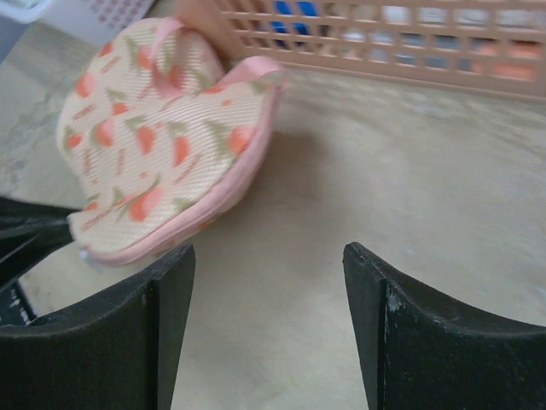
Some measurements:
Operator: Could you estimate how far the surface at (188, 372) is from the camera?
A. 582 mm
B. 130 mm
C. 1231 mm
D. 275 mm
Robot: D
Operator: what is distance of the surface at (39, 213) to the camera
A. 334 mm
B. 147 mm
C. 222 mm
Robot: C
Operator: Using depth, how far is the surface at (71, 19) from the surface at (528, 61)?
A. 764 mm
B. 208 mm
C. 1464 mm
D. 399 mm
Robot: D
Operator: Using depth, how far is the surface at (39, 213) from the surface at (417, 267)?
A. 235 mm
B. 422 mm
C. 132 mm
D. 73 mm
Robot: A
Operator: I need to know if the surface at (528, 61) is closer than 100 mm to the camera.
A. Yes
B. No
Robot: B
Operator: How far back from the lens is the surface at (417, 267)?
A. 230 mm
B. 425 mm
Robot: A
Operator: what is distance of the surface at (71, 19) to the camera
A. 193 mm
B. 370 mm
Robot: B
Operator: Measure how far the surface at (367, 191) and the surface at (188, 372) are from each other.
A. 189 mm
B. 342 mm
Robot: A
